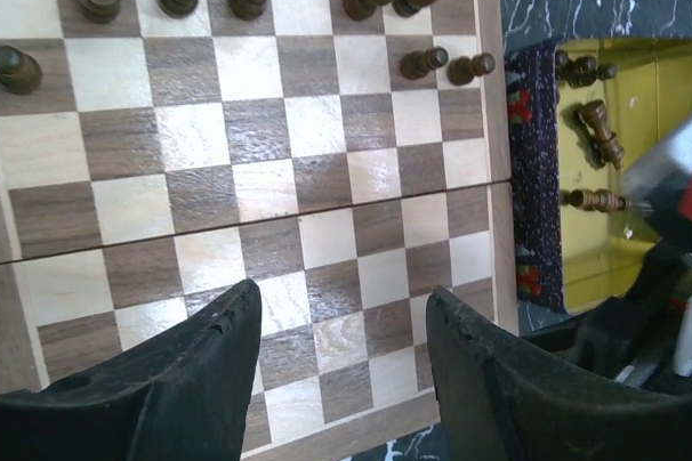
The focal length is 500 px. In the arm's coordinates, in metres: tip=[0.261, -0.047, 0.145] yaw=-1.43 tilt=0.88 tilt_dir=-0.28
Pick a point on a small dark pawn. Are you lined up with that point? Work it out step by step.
Small dark pawn: at (431, 58)
Spot straight below the gripper: (249, 250)
Gap right in the picture ≈ 0.087 m
Gap up in the picture ≈ 0.097 m
Picture right, in the arm's axes = (cos(yaw), sin(yaw)) = (cos(-1.43), sin(-1.43)) = (0.140, -0.990)
Picture up, in the arm's axes = (-sin(yaw), cos(yaw)) = (0.990, 0.140)
Move = gap right × picture right + gap up × picture up = 0.087 × (0.140, -0.990) + 0.097 × (0.990, 0.140) = (0.108, -0.073) m
New position = tip + move = (0.261, -0.047) + (0.108, -0.073) = (0.369, -0.120) m
Distance to move = √(0.108² + (-0.073)²) = 0.130 m
Lined up (within 0.02 m)? 0.130 ≥ 0.02, so no
